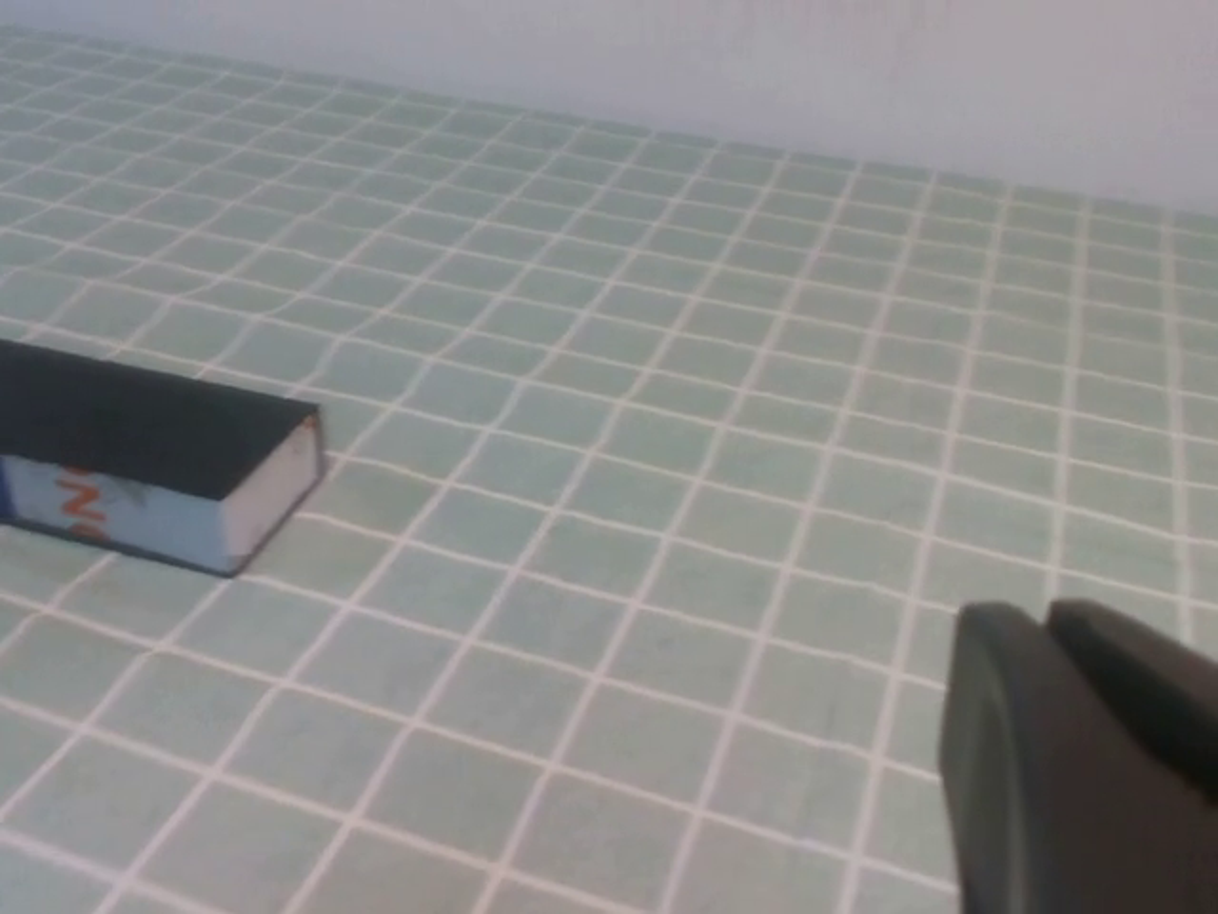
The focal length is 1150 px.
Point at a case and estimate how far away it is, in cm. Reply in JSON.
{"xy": [155, 469], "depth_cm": 42.1}
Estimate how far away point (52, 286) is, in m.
0.647
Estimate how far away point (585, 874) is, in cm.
35.0
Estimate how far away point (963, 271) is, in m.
0.705
